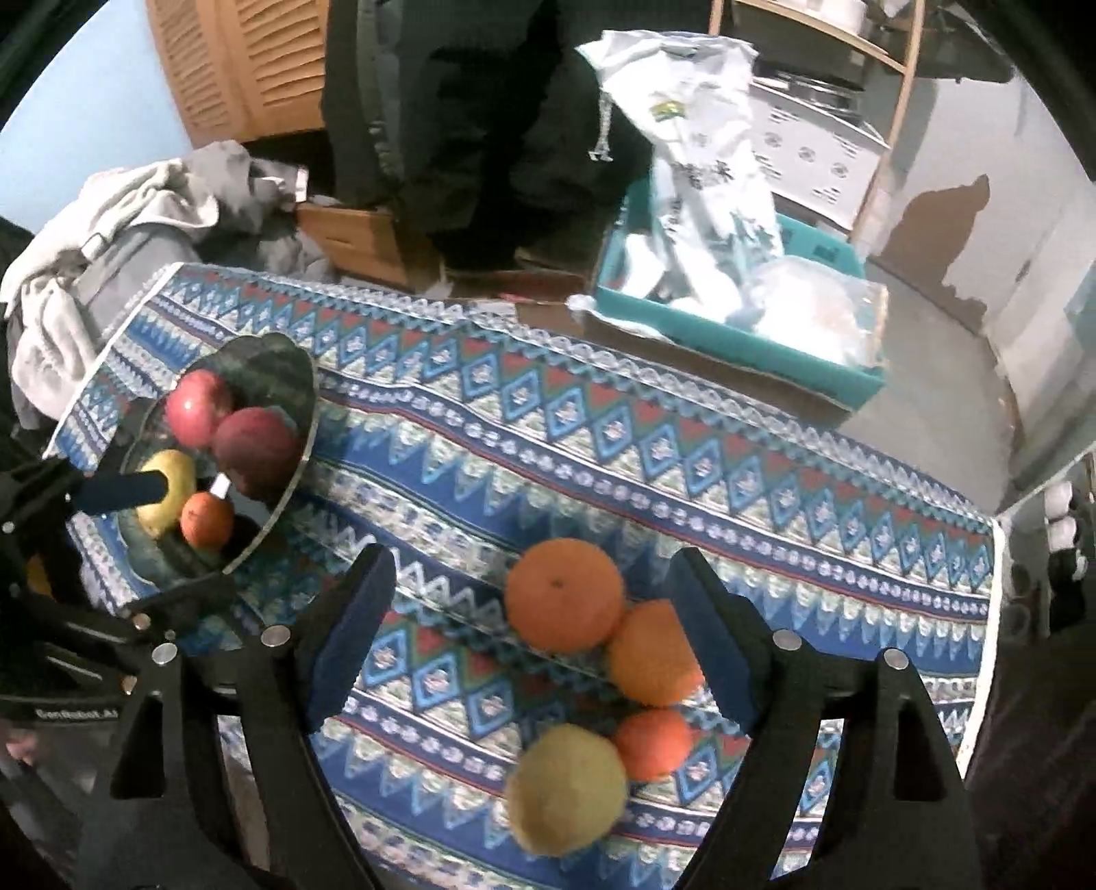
> Suppose the camera were aimed squarely at the small orange at (565,591). Which way, right or left, should it pan to center the yellow fruit at (180,474)?
left
> Hauling the yellow fruit at (180,474) over to the small orange at (565,591), which side of the yellow fruit at (180,474) is the trailing side, left or right?
left
